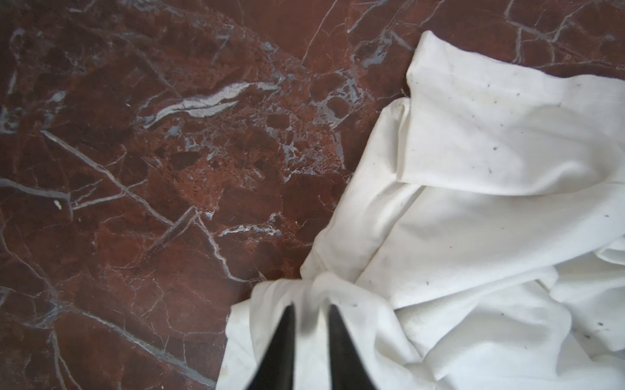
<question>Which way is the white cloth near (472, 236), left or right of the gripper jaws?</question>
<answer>right</answer>
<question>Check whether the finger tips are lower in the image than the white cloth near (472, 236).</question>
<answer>yes</answer>
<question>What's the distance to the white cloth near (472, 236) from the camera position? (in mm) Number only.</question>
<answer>161</answer>
